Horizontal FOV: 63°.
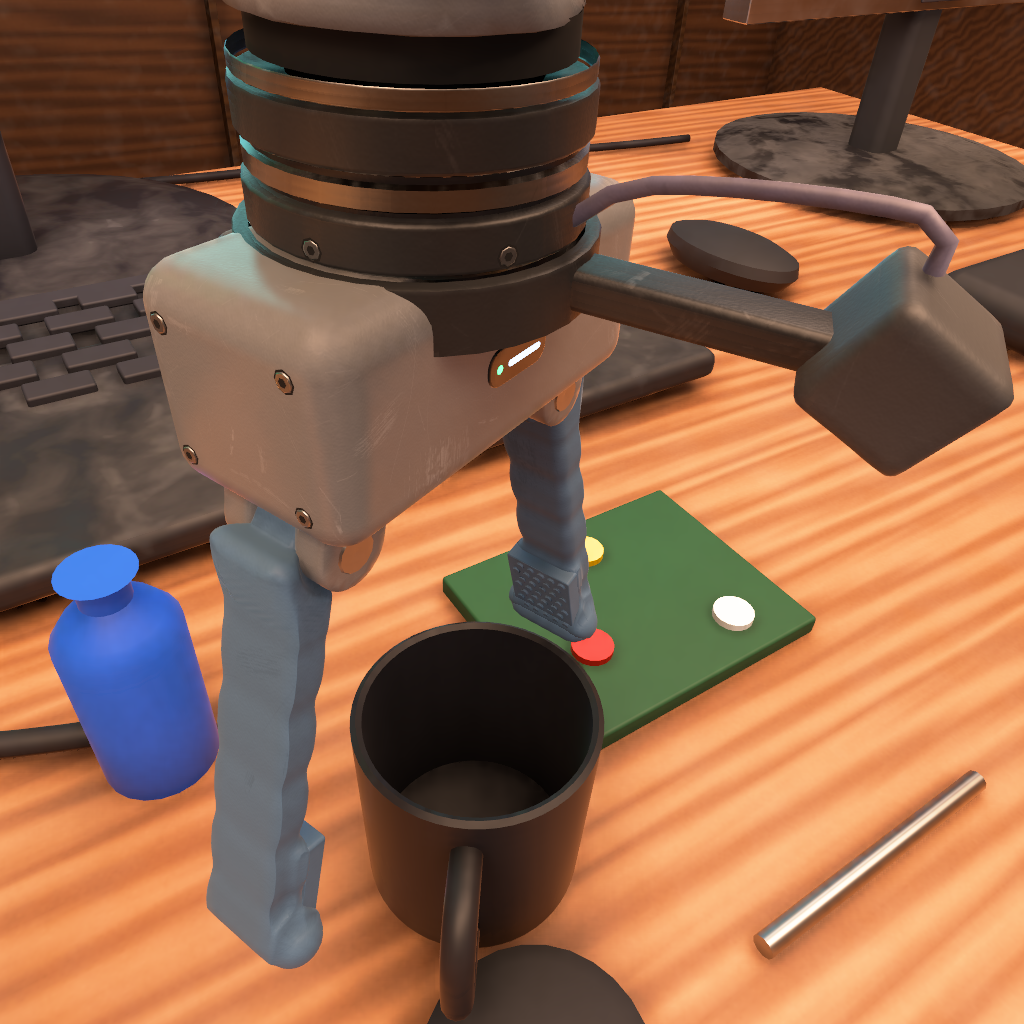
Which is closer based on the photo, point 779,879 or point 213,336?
point 213,336

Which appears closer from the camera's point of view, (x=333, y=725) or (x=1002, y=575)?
(x=333, y=725)

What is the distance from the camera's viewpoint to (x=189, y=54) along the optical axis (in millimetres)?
1740

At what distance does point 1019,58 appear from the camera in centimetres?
204.3

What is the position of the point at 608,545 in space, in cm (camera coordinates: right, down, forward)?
(5.6, 2.0, 48.9)

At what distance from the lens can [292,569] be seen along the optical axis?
0.511 feet

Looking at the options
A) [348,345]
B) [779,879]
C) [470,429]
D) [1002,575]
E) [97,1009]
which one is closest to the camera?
[348,345]

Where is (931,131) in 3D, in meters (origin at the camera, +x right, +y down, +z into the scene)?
(0.578, -0.524, 1.151)

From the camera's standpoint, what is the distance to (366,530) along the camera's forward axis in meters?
0.15

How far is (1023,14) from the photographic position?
2.01 m

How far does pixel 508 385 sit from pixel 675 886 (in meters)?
0.26

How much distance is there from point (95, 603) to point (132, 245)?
0.53 metres

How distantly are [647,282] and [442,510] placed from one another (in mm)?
387

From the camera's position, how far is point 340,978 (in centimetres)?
31.2

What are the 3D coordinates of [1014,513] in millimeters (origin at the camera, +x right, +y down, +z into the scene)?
(331, 1, 551)

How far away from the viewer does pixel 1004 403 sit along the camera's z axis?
124 millimetres

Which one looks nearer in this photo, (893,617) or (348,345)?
(348,345)

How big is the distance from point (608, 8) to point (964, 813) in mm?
2347

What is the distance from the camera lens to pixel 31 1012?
299mm

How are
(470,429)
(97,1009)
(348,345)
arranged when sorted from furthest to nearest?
(97,1009) → (470,429) → (348,345)

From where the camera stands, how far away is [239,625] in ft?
0.57

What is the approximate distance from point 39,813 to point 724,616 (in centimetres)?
33.4

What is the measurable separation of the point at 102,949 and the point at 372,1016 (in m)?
0.11
